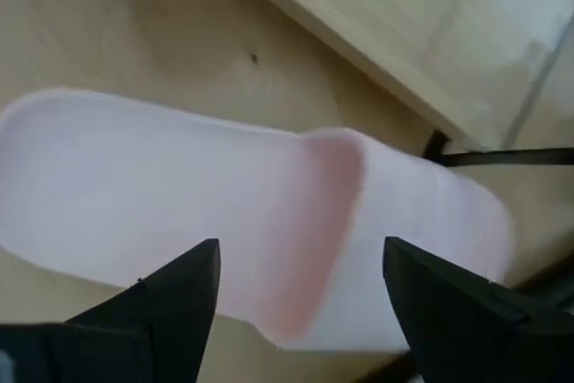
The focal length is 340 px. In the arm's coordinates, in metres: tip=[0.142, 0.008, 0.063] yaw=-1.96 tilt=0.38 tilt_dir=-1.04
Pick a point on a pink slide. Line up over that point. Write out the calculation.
Pink slide: at (118, 179)
Where the gripper would land: (256, 221)
Gap right in the picture ≈ -0.067 m
Gap up in the picture ≈ 0.022 m
Picture right, in the arm's axes = (cos(yaw), sin(yaw)) = (cos(-1.96), sin(-1.96)) = (-0.379, -0.925)
Picture up, in the arm's axes = (-sin(yaw), cos(yaw)) = (0.925, -0.379)
Move = gap right · picture right + gap up · picture up = -0.067 · (-0.379, -0.925) + 0.022 · (0.925, -0.379) = (0.046, 0.054) m
New position = tip + move = (0.142, 0.008) + (0.046, 0.054) = (0.188, 0.062) m
Distance to move = √(0.046² + 0.054²) = 0.071 m
Lined up before moving (within 0.02 m)? 0.071 ≥ 0.02, so no
